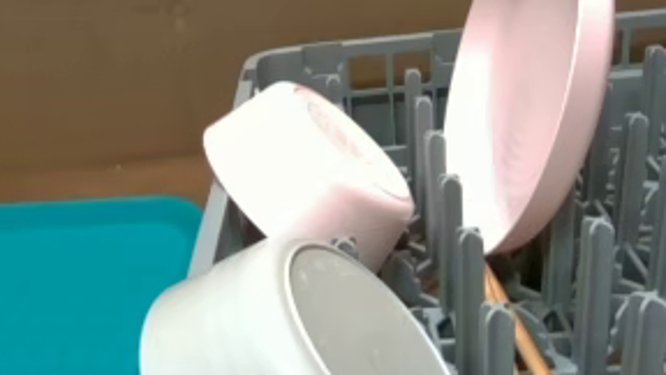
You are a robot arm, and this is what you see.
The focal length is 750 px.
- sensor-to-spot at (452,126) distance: 468 millimetres
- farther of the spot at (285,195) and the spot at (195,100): The spot at (195,100)
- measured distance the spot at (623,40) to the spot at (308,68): 227 millimetres
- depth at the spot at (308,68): 558 millimetres
